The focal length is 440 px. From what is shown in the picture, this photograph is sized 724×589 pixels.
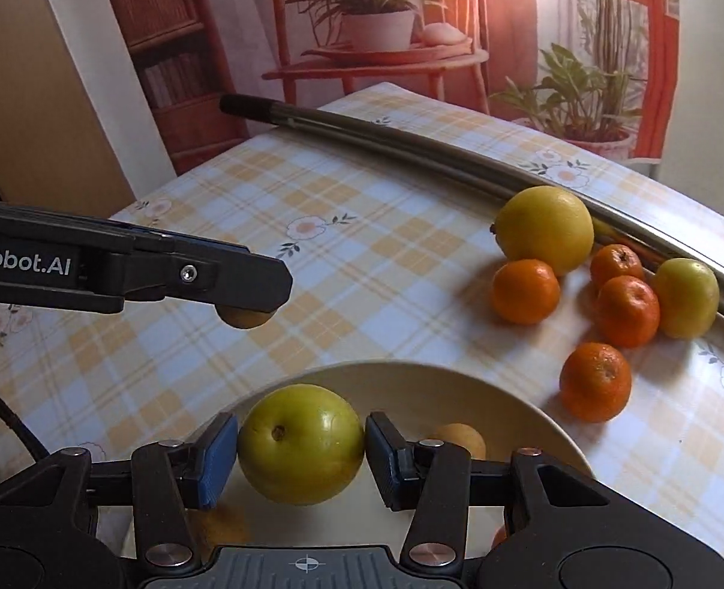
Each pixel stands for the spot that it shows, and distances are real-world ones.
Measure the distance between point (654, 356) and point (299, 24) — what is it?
33.06 inches

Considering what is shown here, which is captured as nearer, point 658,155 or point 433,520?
point 433,520

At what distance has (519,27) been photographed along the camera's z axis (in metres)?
0.760

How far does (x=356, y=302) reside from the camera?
277mm

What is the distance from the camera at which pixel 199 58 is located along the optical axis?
0.800 meters

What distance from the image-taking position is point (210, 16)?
2.424 ft

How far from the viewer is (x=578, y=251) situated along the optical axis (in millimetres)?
241

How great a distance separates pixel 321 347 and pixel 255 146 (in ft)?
0.994

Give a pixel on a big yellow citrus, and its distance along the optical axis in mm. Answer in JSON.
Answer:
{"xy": [544, 227], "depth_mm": 239}

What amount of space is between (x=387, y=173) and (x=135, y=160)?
90.9cm

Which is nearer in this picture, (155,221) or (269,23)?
(155,221)

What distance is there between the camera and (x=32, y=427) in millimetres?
229

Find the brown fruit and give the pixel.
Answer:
(246, 317)

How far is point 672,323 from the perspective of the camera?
208mm

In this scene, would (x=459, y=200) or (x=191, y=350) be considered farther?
(x=459, y=200)

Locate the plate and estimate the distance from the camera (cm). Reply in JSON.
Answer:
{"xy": [512, 403], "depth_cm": 18.3}

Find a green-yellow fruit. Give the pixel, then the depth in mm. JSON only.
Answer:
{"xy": [685, 298], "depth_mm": 202}

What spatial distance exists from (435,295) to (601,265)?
10.7cm

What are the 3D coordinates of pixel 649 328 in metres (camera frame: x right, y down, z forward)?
(0.156, 0.015, 0.205)

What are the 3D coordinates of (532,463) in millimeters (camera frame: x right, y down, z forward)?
(37, 35, 85)

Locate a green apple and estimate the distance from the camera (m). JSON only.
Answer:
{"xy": [302, 442], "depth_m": 0.116}

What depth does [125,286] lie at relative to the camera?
9.7 cm
